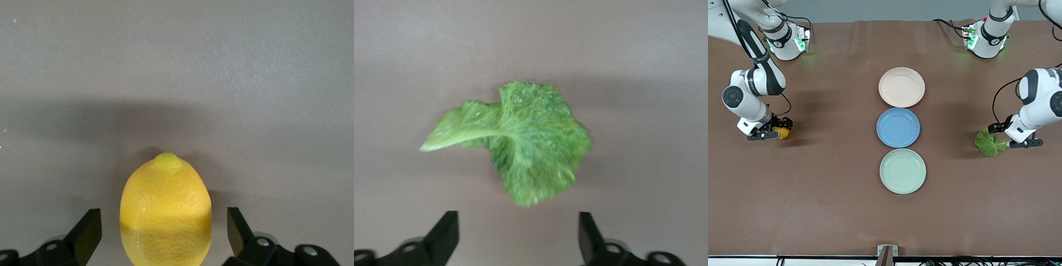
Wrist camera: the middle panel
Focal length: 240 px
What's the spatial distance between the lettuce at pixel (x=519, y=142) and the surface at (x=662, y=35)? Answer in metres. Leave out the unit.
0.182
How much distance separates the camera from the lettuce at pixel (x=519, y=142)? Answer in metres. Leave out the unit.
0.247
Can you tell how far the surface at (x=354, y=73) is from the camera? Answer in metres. Leave out the unit.
0.240
Estimate the distance between the camera and the surface at (x=563, y=2). Answer in metres. Leave out the unit.
0.227
Let me know the depth of the surface at (x=440, y=233). Answer in metres. Leave out the unit.
0.124
depth check: the surface at (x=434, y=195) vs the surface at (x=662, y=35), which is farther
surface at (x=434, y=195)
Distance from camera to the surface at (x=676, y=97): does it exceed 0.36 meters? Return a boolean.
False
What's the depth to the surface at (x=470, y=129)? Answer in metres. Leave out the unit.
0.243
